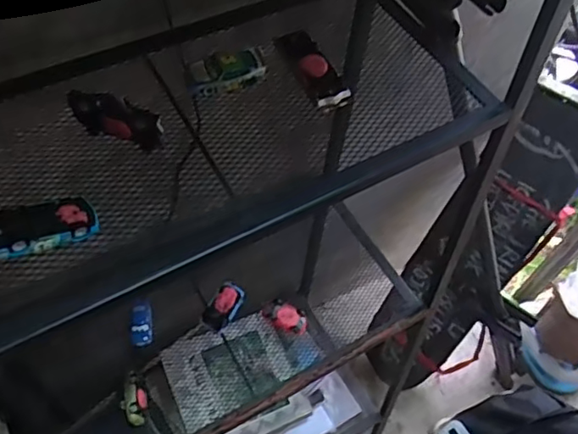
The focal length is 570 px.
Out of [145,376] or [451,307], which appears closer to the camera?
[145,376]

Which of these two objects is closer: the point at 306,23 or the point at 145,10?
the point at 145,10

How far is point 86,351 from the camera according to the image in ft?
3.24

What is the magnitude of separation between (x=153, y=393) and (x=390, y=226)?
65.9cm

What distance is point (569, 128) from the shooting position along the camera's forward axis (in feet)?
3.52

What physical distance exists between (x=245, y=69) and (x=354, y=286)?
99.2 centimetres

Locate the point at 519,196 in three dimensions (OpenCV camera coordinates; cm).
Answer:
(47.1, -4.3, 117.3)

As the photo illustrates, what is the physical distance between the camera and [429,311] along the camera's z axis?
84.2 cm

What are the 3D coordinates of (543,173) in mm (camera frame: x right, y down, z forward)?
(505, -87, 1136)

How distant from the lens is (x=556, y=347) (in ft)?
4.44

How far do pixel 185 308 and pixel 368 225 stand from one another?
51.0 centimetres

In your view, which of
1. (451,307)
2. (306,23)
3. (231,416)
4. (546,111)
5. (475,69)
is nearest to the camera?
(306,23)

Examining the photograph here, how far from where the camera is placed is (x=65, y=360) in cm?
96.7

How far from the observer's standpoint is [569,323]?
1.29 metres

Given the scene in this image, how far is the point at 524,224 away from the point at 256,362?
0.62 meters

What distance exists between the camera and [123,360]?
104.1 cm

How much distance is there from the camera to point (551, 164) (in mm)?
1120

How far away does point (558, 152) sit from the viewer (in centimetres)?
110.5

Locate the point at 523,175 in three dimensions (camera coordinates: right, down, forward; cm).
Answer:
(47.2, -8.4, 115.3)

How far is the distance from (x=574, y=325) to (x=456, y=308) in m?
0.26

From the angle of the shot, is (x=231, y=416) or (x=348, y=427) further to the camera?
(x=348, y=427)

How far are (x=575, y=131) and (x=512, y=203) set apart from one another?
19.1 cm

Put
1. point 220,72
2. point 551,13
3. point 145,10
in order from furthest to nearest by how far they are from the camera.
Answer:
point 145,10 → point 220,72 → point 551,13
